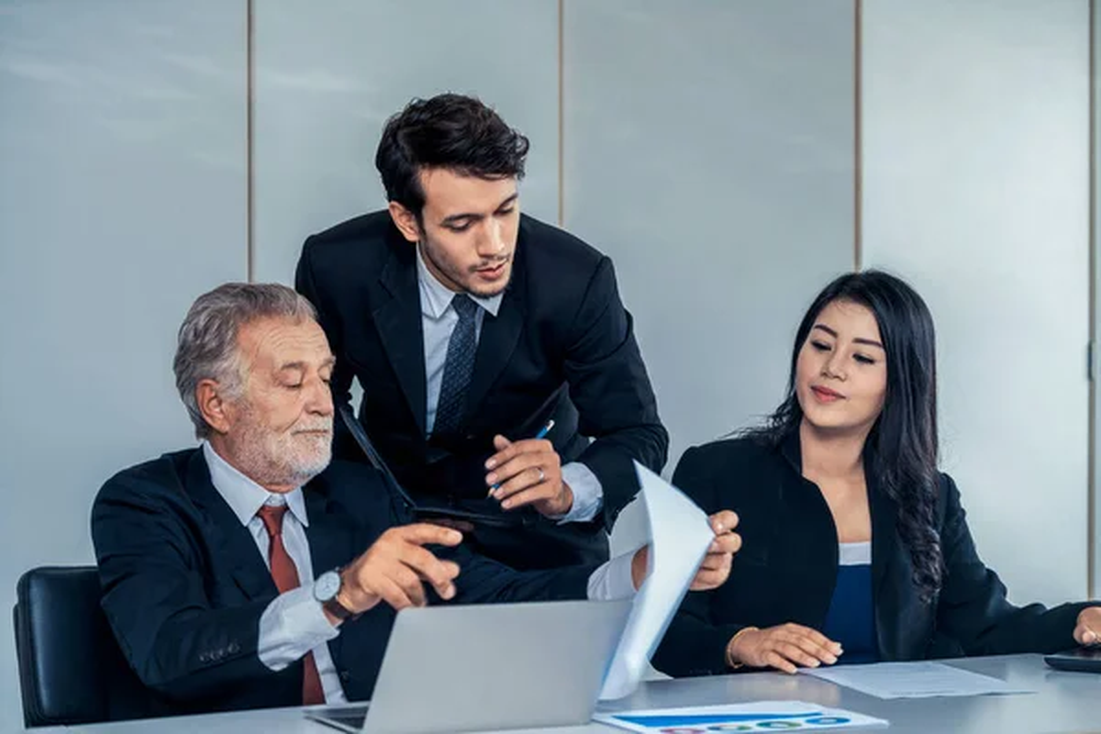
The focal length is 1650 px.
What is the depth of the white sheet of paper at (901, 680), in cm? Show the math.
Edges: (800, 671), (1032, 692)
Actual size ≈ 34.6 cm
Size in pixels = √((1032 − 800)² + (692 − 671)²) = 233 px
Distance = focal length × actual size ÷ size in pixels = 1650 × 34.6 ÷ 233 = 245.0 cm
